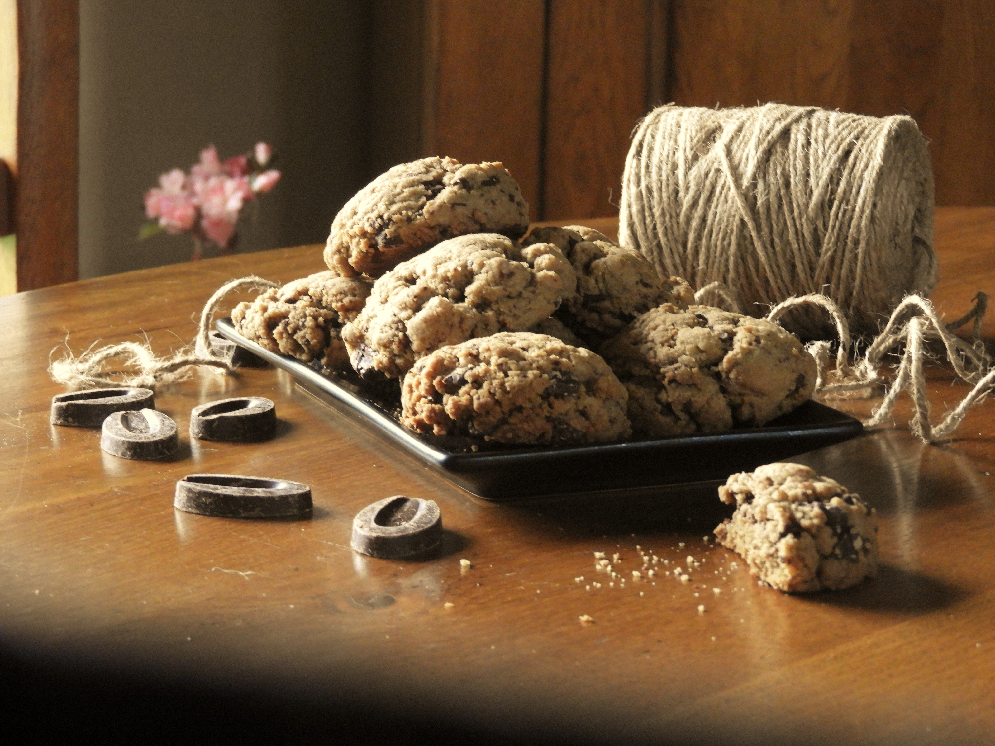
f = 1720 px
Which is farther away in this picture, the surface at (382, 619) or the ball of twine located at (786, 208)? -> The ball of twine located at (786, 208)
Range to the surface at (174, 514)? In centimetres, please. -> 45.1 cm
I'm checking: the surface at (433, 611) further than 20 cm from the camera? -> Yes
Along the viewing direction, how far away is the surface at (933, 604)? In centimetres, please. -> 41.1 cm
